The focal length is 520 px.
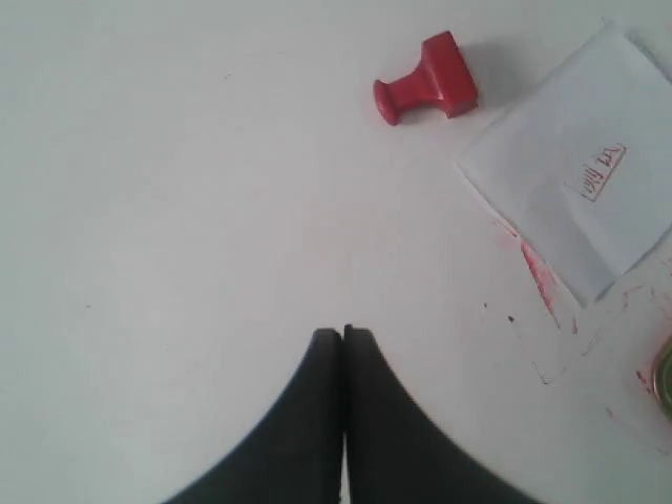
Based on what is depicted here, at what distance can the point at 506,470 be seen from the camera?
10.80 inches

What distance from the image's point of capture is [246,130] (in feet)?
1.02

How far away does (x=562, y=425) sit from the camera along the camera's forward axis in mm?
279

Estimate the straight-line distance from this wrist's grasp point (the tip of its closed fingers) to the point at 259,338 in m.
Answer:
0.17

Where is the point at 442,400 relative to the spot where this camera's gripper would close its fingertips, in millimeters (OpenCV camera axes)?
(57, 61, 161)

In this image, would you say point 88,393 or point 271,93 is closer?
point 88,393

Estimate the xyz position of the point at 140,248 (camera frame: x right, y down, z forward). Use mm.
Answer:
(-111, 11, 296)

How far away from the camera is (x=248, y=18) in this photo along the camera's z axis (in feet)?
1.07

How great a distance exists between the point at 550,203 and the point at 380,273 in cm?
10.7

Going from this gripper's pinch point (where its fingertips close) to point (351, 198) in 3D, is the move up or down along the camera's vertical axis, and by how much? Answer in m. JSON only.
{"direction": "up", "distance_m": 0.049}

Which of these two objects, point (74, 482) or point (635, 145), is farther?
point (635, 145)

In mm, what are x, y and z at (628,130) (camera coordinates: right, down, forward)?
(174, -58, 309)

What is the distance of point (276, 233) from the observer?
29.8 cm

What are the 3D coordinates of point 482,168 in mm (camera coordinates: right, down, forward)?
(87, -35, 304)

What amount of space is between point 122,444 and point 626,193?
0.31 m

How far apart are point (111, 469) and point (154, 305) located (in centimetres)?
8.6

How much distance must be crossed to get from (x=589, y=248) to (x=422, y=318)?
104 millimetres

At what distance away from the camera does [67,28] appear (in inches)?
12.70

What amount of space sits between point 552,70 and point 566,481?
23.2 cm

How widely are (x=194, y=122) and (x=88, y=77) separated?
0.07m

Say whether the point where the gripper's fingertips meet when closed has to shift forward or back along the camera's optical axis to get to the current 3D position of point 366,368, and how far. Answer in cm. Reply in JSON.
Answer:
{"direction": "back", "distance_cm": 2.4}

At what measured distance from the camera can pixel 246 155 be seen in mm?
307

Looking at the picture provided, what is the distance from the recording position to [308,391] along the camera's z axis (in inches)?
3.43

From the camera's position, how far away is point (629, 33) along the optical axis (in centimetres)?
32.2

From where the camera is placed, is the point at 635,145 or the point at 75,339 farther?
the point at 635,145
